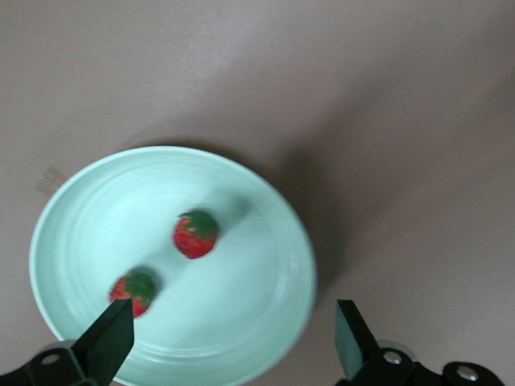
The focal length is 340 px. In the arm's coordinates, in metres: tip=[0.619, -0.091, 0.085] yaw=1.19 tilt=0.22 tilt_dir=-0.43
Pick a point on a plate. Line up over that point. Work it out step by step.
Plate: pixel (263, 210)
Spot straight below the gripper: (243, 228)
Gap right in the image ≈ 0.014 m
Gap up in the image ≈ 0.015 m
Image right, in the arm's axes = (cos(yaw), sin(yaw)) = (cos(1.19), sin(1.19)) = (0.372, 0.928)
Image up, in the arm's axes = (-sin(yaw), cos(yaw)) = (-0.928, 0.372)
Move = gap right × image right + gap up × image up = 0.014 × (0.372, 0.928) + 0.015 × (-0.928, 0.372) = (-0.009, 0.019) m
Target = tip + move = (0.619, -0.091) + (-0.009, 0.019) = (0.610, -0.072) m
Distance to move = √((-0.009)² + 0.019²) = 0.021 m
Lined up already (within 0.02 m)? 0.021 ≥ 0.02, so no
